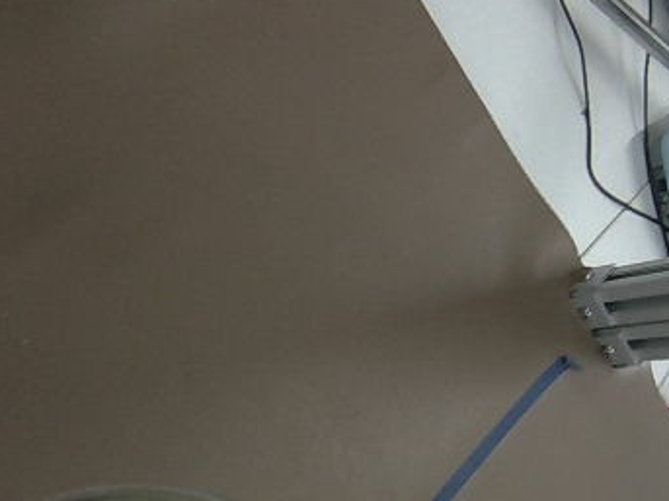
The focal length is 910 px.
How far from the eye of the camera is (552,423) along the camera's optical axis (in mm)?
585

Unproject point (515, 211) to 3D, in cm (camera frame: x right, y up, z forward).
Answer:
(11.9, 2.5, 59.7)

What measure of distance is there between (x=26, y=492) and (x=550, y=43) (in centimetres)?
58.0

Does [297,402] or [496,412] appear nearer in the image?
[297,402]

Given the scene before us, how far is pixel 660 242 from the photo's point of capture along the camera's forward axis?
2.725 ft

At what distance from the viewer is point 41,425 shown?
417mm

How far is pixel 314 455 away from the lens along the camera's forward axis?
48.9cm

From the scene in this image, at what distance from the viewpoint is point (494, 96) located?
0.75 metres

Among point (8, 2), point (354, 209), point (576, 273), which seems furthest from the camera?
point (576, 273)

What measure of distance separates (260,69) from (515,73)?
0.32m

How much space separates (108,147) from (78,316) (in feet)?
0.28

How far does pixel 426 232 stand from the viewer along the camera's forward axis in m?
0.56

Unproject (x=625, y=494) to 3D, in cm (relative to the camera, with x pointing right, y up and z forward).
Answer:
(20.1, -16.8, 60.9)

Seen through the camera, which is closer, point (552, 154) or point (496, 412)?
point (496, 412)

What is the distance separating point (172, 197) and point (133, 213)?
2.3 centimetres

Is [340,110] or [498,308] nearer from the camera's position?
[340,110]

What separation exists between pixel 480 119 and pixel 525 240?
8.4 centimetres

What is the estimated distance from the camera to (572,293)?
607 millimetres

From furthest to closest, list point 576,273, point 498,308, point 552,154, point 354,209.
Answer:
1. point 552,154
2. point 576,273
3. point 498,308
4. point 354,209

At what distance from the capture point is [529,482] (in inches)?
22.30

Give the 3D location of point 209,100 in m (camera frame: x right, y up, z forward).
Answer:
(-0.066, 0.079, 0.492)

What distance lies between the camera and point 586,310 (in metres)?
0.60

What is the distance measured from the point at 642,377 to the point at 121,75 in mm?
408
